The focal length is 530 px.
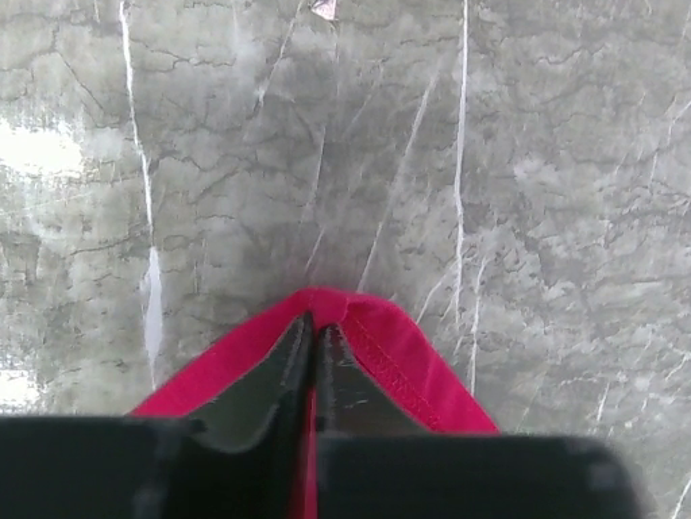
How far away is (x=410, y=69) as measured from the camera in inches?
6.37

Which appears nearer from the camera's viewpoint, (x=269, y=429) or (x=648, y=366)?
(x=269, y=429)

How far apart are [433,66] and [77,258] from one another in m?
0.118

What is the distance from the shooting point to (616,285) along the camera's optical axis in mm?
209

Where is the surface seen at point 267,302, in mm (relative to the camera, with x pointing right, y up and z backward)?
(-23, -13, -160)

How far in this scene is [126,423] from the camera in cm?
3.4

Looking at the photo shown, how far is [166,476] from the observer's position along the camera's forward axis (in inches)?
1.37

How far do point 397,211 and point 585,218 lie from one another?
77 millimetres

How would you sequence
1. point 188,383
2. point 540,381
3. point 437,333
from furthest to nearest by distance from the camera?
point 540,381 → point 437,333 → point 188,383

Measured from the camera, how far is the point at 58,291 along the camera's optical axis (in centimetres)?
13.9

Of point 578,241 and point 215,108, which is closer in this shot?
point 215,108

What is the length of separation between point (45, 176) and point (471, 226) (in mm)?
129

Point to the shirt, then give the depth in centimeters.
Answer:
(393,358), 17.5 centimeters

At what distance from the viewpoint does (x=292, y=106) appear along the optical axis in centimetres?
15.1

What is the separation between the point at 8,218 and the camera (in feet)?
0.431

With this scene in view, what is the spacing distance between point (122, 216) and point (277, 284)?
48 mm

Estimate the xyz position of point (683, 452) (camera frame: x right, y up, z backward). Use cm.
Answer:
(15.7, -8.9, -24.4)

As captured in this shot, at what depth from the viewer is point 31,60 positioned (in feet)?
0.417
